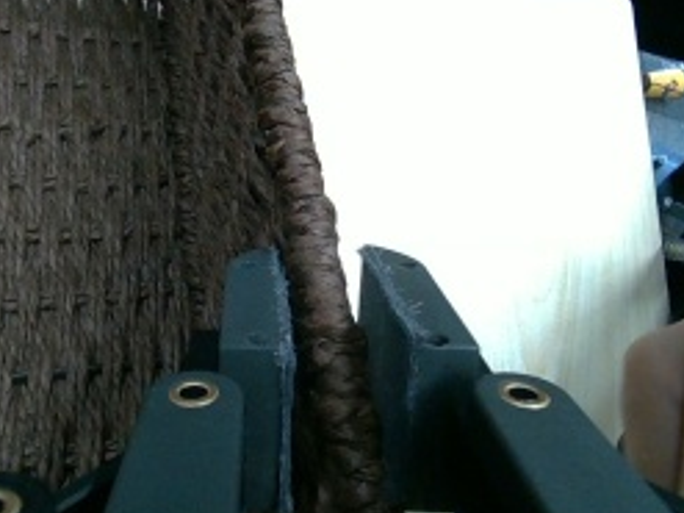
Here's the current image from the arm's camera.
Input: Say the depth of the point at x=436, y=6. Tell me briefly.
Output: Somewhere near 37.7 centimeters.
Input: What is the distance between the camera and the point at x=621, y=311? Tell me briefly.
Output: The point at x=621, y=311 sits about 28.9 centimeters away.
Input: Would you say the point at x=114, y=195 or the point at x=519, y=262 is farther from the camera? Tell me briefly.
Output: I think the point at x=519, y=262.
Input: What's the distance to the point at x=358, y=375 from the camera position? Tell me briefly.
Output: About 9.0 centimeters.
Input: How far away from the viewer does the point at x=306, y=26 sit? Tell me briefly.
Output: Depth: 32.7 centimeters.
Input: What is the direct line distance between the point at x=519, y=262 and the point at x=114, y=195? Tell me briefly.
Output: Looks like 17.9 centimeters.
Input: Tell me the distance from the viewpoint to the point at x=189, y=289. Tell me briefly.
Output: It's about 21.4 centimeters away.
